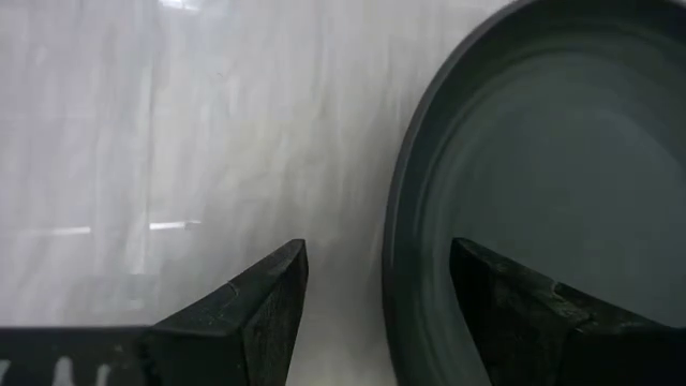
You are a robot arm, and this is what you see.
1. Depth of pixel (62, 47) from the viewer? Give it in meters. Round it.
0.11 m.
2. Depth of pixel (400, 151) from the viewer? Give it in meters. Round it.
0.12 m.
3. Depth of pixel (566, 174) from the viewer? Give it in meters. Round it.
0.14 m.
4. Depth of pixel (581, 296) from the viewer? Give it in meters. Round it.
0.07 m.
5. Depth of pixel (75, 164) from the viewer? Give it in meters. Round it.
0.10 m.
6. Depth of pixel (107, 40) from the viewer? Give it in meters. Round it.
0.11 m.
